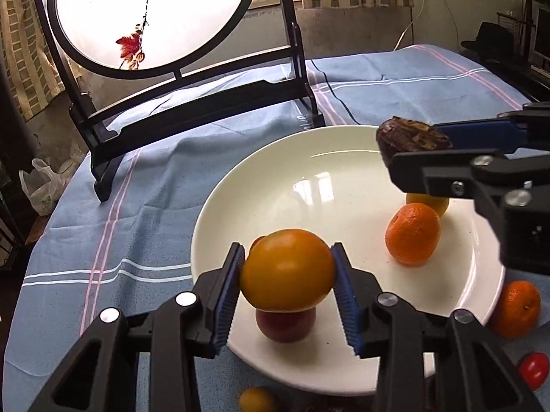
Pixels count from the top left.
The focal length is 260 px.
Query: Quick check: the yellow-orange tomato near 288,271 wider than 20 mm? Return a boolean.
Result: True
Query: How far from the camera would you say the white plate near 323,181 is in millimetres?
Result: Maybe 264 mm.
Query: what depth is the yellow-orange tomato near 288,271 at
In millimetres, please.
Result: 94 mm, roughly.
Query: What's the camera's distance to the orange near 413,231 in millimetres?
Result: Depth: 162 mm.
